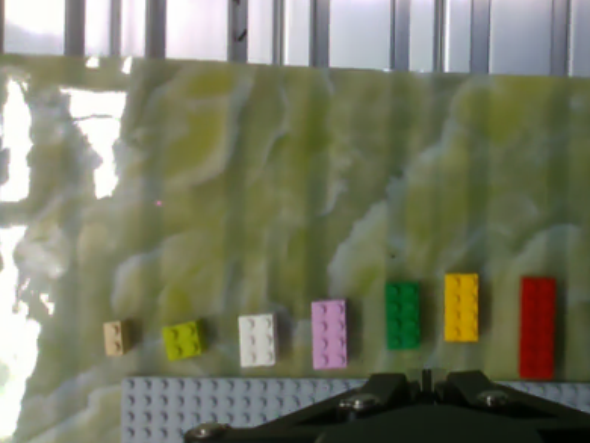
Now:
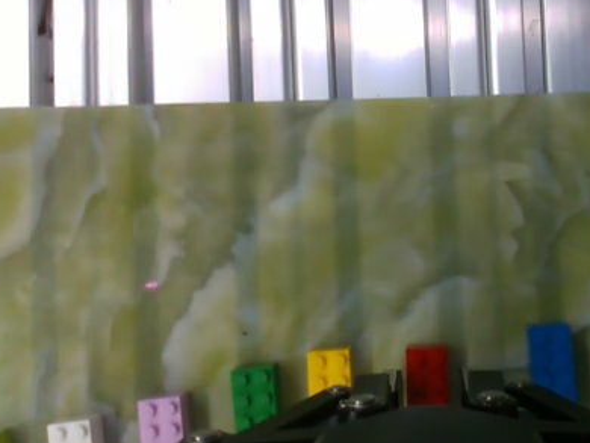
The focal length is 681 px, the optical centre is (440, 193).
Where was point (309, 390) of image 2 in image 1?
[444, 306]
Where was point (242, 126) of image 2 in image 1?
[399, 90]
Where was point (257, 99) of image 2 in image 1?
[412, 67]
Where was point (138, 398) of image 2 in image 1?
[310, 300]
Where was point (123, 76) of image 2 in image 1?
[305, 40]
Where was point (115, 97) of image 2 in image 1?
[297, 58]
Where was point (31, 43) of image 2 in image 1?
[228, 6]
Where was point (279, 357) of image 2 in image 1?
[419, 276]
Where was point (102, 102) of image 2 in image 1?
[286, 60]
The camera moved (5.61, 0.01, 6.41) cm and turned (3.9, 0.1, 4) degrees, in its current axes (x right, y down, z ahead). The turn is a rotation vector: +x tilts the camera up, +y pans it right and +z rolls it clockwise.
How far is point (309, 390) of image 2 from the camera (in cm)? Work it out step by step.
Same point in image 1: (444, 306)
Lens distortion: small
Without the rotation = (444, 306) rotated by (-3.9, -0.1, -4) degrees = (452, 354)
Shift in x = 452 - 309 = 143 px
Pixels from centre = 452 - 440 = 12 px
Depth = (focal length * move right - pixels from centre * move ahead) / shift = (681 * 5.61 - 12 * 6.41) / 143 = (3820.41 - 76.92) / 143 = 3743.49 / 143 = 26.2 cm
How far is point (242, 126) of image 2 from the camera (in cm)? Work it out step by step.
Same point in image 1: (399, 90)
Lens distortion: small
Without the rotation = (399, 90) rotated by (-3.9, -0.1, -4) degrees = (393, 140)
Shift in x = 393 - 242 = 151 px
Pixels from centre = 393 - 440 = -47 px
Depth = (focal length * move right - pixels from centre * move ahead) / shift = (681 * 5.61 - (-47) * 6.41) / 151 = (3820.41 - (-301.27)) / 151 = 4121.68 / 151 = 27.3 cm
